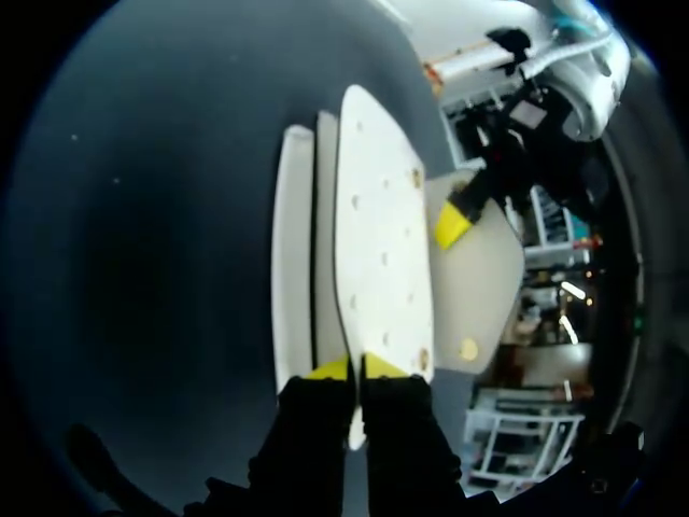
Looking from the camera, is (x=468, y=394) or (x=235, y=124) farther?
(x=468, y=394)

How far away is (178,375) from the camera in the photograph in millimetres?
82

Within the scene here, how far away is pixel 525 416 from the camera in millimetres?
1663

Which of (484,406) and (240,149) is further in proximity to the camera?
(484,406)

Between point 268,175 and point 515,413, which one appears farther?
point 515,413

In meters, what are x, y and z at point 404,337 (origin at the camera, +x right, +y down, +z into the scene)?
(0.032, 0.046, 0.145)

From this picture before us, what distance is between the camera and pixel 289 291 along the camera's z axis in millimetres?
134

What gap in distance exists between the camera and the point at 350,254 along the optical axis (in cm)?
10.7

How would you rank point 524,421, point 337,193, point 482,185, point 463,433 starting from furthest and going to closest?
point 524,421, point 463,433, point 482,185, point 337,193

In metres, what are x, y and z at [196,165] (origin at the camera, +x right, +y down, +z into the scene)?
(-0.091, -0.059, 0.099)

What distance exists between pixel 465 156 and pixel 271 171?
3650mm

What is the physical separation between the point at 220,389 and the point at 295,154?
157mm

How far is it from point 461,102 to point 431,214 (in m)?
3.742

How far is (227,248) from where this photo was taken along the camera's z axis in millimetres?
113

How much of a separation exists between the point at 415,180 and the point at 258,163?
126 millimetres

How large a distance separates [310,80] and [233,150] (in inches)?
4.88

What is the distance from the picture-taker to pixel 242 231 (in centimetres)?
12.0

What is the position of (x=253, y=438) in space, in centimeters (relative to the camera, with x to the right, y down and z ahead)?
(-6.4, 10.7, 10.4)

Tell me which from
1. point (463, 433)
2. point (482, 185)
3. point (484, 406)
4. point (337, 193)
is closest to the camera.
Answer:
point (337, 193)

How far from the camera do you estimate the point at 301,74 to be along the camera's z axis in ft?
0.515

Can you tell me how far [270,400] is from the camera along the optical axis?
11.9 cm

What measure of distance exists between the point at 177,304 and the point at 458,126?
4.029 metres

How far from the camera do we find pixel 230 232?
0.376ft
